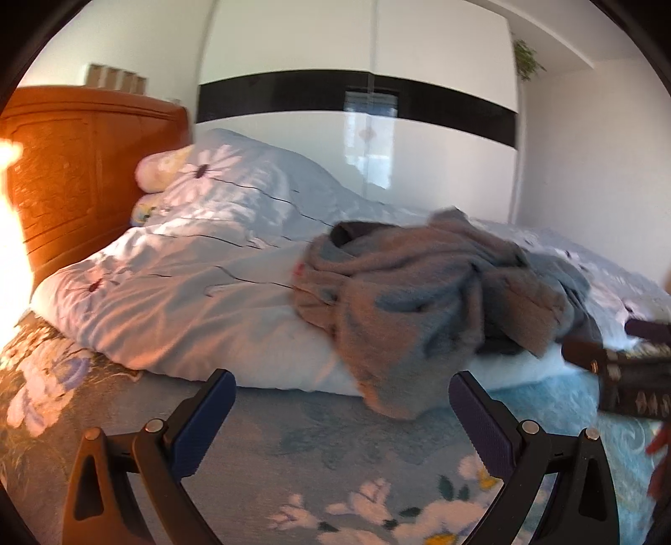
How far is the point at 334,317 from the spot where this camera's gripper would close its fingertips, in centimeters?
8.1

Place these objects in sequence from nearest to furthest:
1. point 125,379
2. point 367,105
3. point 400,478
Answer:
point 400,478 < point 125,379 < point 367,105

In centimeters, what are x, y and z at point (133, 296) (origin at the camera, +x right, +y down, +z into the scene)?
(-21.5, 0.2, 20.7)

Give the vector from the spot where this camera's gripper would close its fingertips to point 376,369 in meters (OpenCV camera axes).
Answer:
(0.026, 0.018, 0.044)

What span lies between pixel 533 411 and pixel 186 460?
0.921 feet

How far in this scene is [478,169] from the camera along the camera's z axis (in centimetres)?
139.4

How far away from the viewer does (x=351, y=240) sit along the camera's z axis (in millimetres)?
322

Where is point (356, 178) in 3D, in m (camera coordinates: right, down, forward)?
(0.090, -0.642, 1.333)

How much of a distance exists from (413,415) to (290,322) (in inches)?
5.15

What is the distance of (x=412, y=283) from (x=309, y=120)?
1337mm

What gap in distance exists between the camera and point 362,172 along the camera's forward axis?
132.4cm

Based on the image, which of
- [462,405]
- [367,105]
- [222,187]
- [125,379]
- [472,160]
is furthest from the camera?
[472,160]

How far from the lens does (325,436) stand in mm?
177

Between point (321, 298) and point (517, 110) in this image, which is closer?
point (321, 298)

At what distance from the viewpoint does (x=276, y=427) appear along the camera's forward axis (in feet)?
0.587

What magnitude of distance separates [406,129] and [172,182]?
1276 mm

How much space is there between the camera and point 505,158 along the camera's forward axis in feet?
4.489

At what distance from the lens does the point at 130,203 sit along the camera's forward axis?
503mm

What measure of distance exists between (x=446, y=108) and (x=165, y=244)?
5.404 ft

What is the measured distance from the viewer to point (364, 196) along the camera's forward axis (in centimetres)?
138.1

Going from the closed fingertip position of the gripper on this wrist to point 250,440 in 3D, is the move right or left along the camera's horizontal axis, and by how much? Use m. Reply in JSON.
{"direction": "left", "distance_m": 0.068}

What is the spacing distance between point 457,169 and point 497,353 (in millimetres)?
1570

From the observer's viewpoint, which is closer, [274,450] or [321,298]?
[274,450]

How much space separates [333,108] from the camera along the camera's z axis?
3.721 feet

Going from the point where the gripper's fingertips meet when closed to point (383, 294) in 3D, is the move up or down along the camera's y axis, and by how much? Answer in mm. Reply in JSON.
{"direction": "up", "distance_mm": 35}

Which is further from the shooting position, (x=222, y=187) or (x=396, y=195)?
(x=396, y=195)

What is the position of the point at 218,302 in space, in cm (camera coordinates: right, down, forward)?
(-11.8, 0.8, 23.1)
